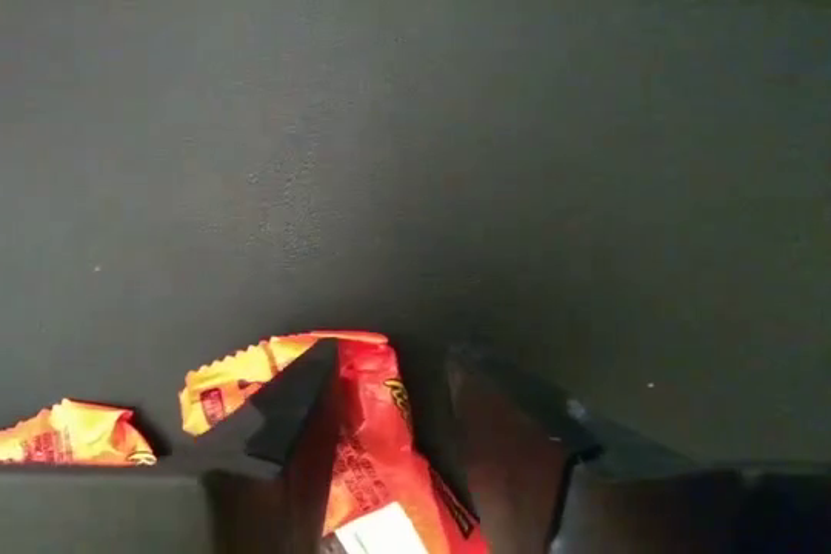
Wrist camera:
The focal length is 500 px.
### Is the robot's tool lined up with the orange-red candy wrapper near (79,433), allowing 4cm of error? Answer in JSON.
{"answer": false}

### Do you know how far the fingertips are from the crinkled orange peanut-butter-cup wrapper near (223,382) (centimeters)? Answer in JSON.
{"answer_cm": 3.7}

